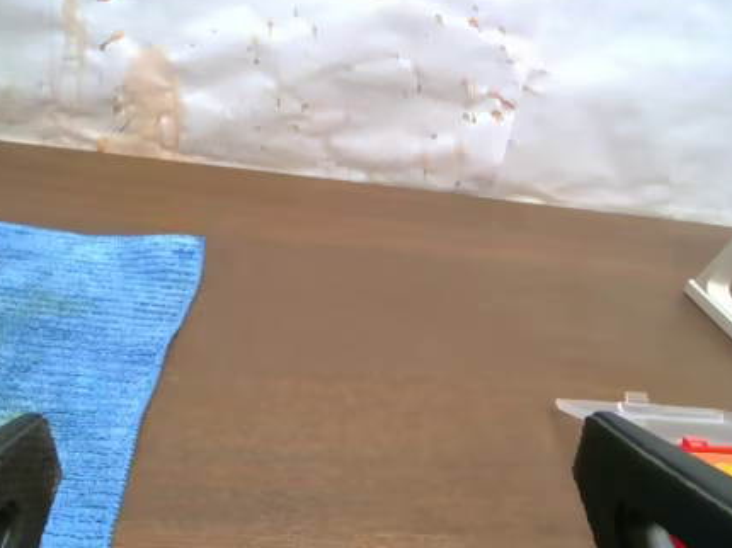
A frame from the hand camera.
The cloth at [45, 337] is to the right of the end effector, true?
No.
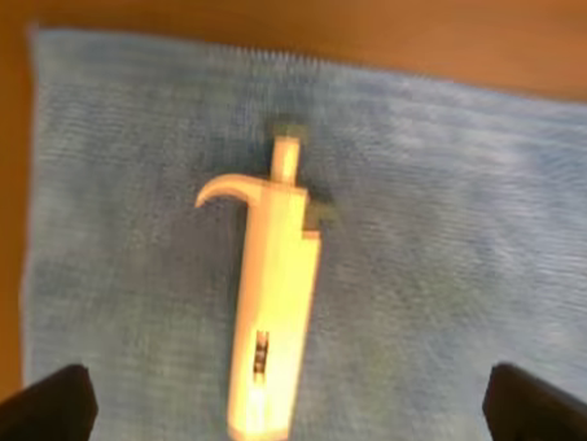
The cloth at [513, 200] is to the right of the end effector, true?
Yes.
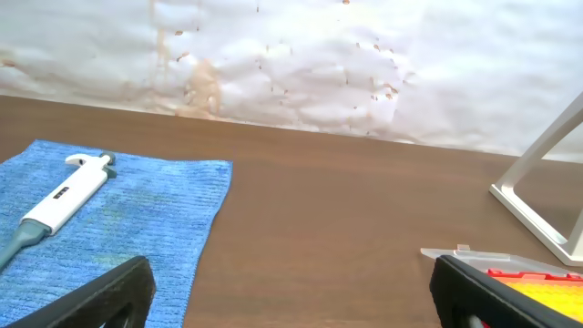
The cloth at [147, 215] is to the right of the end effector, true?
No.
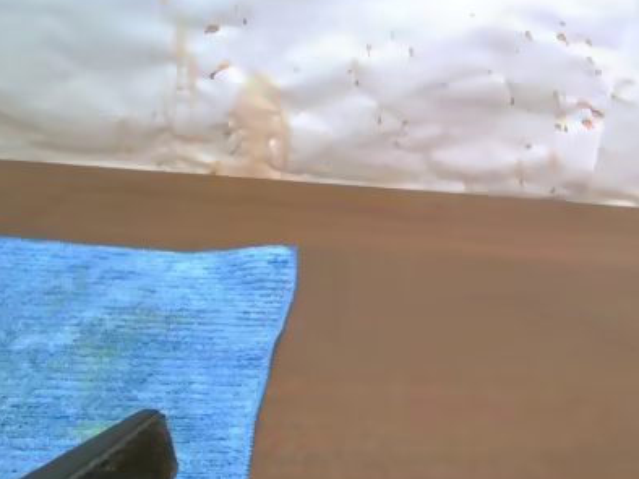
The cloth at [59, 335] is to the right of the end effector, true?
No.
